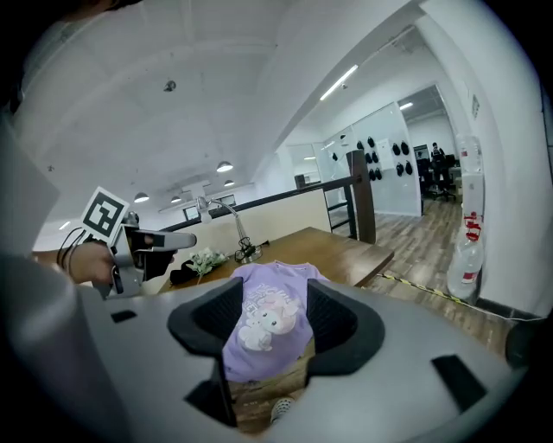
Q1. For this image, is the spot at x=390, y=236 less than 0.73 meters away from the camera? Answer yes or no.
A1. No.

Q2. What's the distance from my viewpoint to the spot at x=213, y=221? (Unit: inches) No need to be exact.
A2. 30 inches.

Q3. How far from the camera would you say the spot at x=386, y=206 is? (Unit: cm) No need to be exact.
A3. 254 centimeters.

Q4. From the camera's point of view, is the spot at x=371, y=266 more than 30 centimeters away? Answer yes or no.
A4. Yes.

